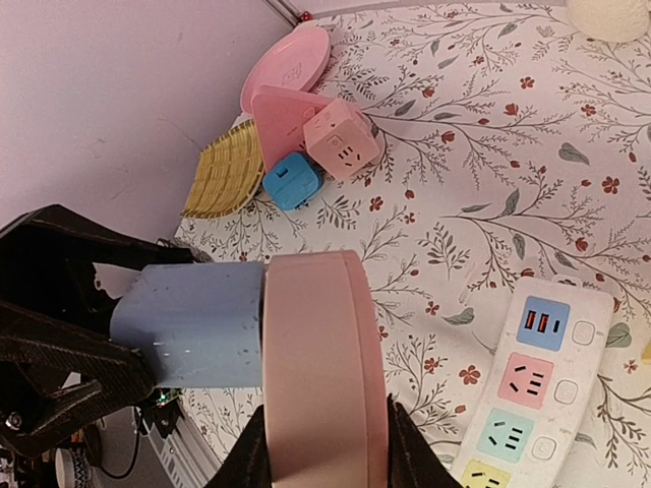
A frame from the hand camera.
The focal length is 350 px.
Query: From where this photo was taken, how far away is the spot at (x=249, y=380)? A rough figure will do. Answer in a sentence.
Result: It's 9 centimetres away.
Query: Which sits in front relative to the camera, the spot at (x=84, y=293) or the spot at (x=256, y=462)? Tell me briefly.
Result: Looks like the spot at (x=256, y=462).
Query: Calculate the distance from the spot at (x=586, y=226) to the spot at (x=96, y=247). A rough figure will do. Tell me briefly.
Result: Roughly 32 centimetres.
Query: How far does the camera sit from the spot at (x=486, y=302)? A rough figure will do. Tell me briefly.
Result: Close to 26 centimetres.
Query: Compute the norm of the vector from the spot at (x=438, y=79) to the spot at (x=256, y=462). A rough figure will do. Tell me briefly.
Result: Roughly 41 centimetres in a straight line.
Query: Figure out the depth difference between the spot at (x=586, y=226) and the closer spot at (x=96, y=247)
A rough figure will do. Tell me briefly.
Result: Around 11 centimetres, I think.
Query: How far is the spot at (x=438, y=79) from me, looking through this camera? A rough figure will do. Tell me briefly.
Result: Around 37 centimetres.
